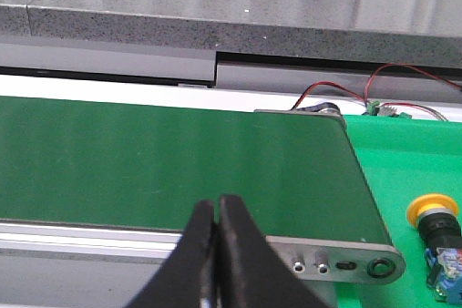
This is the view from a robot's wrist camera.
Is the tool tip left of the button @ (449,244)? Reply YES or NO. YES.
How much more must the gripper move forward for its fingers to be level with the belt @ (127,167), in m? Approximately 0.178 meters.
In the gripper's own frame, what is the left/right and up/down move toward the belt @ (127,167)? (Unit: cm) 6.2 centimeters to the left and 7.3 centimeters down.
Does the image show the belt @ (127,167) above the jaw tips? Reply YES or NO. YES.
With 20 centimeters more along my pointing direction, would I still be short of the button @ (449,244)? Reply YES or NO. NO.
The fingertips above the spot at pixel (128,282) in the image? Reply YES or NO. YES.
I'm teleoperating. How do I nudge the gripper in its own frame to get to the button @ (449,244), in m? 0.153 meters to the right, 0.116 meters down and 0.147 meters forward.
